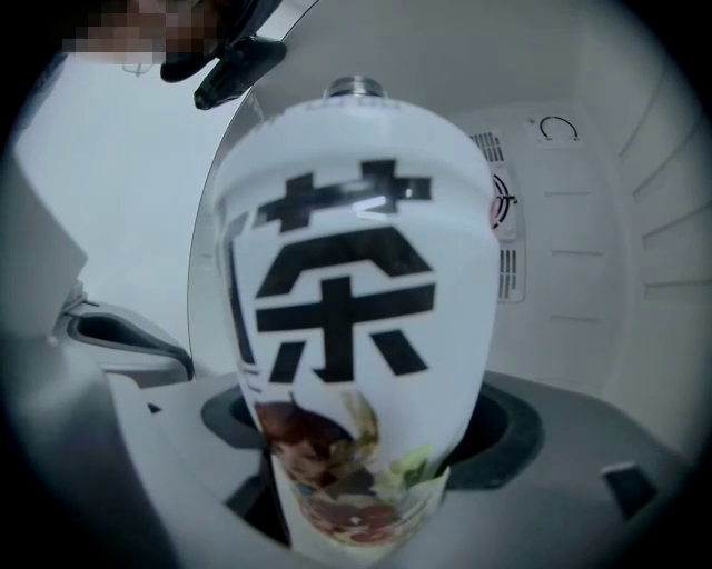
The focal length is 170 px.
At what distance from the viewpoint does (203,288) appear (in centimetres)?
12.9

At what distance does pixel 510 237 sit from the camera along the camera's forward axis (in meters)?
0.128

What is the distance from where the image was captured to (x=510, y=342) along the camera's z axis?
0.411ft

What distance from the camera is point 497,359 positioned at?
13.1 centimetres
